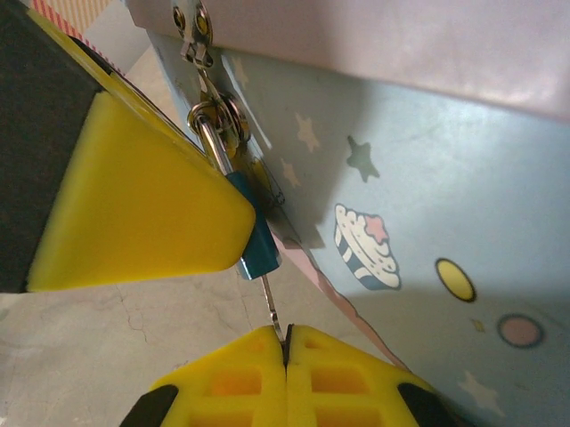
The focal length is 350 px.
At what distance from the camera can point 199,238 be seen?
7.1cm

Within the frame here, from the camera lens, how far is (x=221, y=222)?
7.2cm

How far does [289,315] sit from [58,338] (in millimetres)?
220

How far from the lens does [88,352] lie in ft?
0.81

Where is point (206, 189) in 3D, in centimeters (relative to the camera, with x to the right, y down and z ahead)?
(-1.5, -0.5, 6.8)

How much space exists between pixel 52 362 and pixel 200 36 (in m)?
0.29

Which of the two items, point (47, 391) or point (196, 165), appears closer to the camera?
point (196, 165)

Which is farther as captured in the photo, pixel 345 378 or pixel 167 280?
pixel 167 280

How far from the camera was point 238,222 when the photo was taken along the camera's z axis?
0.07 meters

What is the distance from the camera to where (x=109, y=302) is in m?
0.26

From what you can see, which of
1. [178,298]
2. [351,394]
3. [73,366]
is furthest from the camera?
[73,366]

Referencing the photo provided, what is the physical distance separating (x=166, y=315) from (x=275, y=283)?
8.2 centimetres

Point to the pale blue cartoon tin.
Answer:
[419, 178]

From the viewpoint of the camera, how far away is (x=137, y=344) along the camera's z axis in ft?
0.73

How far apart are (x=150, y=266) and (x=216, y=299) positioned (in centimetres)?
14.2

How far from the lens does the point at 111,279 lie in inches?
2.46

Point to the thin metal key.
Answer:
[270,305]

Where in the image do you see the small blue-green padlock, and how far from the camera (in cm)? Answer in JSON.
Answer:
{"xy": [259, 242], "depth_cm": 8.1}

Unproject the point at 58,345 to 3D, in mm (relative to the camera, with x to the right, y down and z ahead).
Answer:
(-176, 104, 274)

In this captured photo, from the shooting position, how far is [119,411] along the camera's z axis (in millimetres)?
201
